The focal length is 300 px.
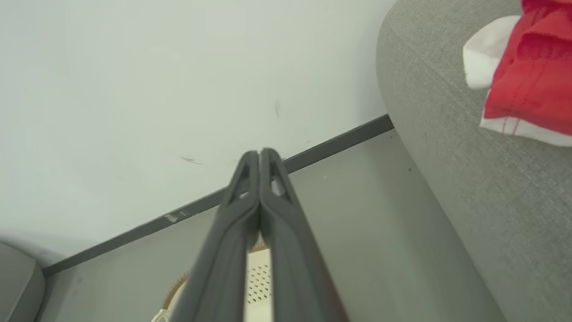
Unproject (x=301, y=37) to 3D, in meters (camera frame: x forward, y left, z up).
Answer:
(0.537, -0.028, 0.217)

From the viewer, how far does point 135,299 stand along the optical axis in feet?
2.532

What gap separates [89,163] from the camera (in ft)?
2.330

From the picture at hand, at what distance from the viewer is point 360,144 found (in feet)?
2.379

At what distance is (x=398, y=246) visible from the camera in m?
0.549

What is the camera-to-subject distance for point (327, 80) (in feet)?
1.981

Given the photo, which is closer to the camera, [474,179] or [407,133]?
[474,179]

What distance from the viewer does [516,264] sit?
22.2 cm

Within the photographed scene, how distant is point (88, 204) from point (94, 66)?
471mm

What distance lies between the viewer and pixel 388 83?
1.339ft

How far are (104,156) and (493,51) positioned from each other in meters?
0.764

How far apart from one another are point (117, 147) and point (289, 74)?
1.446ft

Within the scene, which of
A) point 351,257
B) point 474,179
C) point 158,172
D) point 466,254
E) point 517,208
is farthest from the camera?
point 158,172

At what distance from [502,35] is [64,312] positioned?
1.208 m

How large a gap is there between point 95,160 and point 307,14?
1.972 feet

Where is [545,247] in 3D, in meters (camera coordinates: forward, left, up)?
(0.191, -0.148, -0.049)

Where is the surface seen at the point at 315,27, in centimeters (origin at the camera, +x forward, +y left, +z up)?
(52.7, -5.1, 22.9)

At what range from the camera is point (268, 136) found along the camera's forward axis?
693mm

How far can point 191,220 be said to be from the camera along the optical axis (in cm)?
86.4

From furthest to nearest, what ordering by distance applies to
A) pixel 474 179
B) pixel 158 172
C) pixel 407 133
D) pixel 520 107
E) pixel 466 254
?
1. pixel 158 172
2. pixel 466 254
3. pixel 407 133
4. pixel 474 179
5. pixel 520 107

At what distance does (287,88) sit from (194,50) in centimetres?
19.5

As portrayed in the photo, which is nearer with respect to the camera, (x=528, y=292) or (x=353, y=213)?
(x=528, y=292)

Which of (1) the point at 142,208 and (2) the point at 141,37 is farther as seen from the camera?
(1) the point at 142,208
